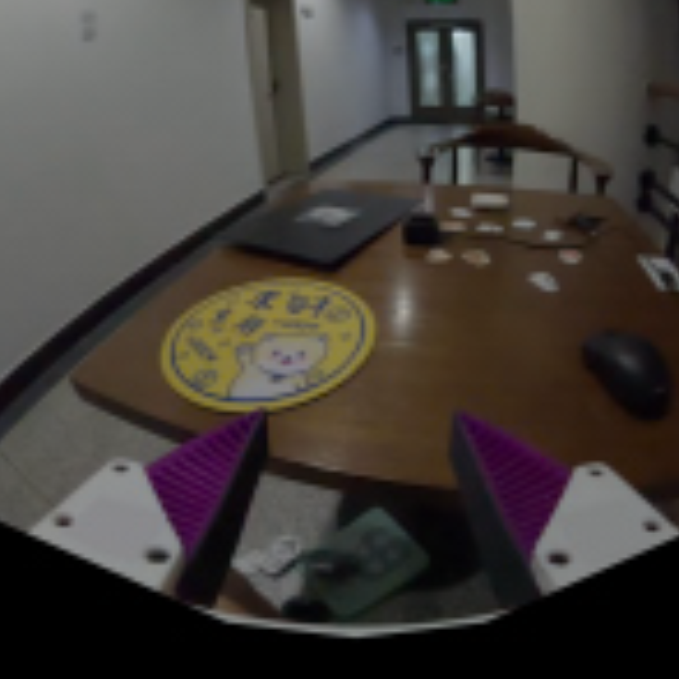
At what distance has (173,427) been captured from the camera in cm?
32.2

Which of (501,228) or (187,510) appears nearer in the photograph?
(187,510)

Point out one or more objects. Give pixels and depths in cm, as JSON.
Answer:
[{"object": "brown wooden table", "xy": [418, 404], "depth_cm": 31.7}, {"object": "dark mouse", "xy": [630, 367], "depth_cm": 26.9}, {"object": "door", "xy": [445, 66], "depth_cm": 554.1}, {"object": "closed dark laptop", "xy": [316, 228], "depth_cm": 61.1}]

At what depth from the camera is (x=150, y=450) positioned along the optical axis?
1260 millimetres

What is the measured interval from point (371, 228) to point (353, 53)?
5215mm

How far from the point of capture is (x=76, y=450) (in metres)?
1.233

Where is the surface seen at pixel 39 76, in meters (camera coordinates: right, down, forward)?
(-1.324, -1.027, 1.054)

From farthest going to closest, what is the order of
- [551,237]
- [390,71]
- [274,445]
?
[390,71], [551,237], [274,445]

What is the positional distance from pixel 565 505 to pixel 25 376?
2.035 meters

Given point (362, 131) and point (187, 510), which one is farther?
point (362, 131)

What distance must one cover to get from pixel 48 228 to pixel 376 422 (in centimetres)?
182.9

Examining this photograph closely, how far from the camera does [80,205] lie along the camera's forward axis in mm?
1568

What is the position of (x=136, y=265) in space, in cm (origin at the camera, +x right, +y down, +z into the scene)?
(-115.0, -37.4, 204.9)

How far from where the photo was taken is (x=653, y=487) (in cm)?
20.8

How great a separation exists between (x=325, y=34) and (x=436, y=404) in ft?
15.274

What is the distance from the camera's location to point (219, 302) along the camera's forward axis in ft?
1.540

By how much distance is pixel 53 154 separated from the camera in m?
1.314

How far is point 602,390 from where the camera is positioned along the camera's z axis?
0.293 meters
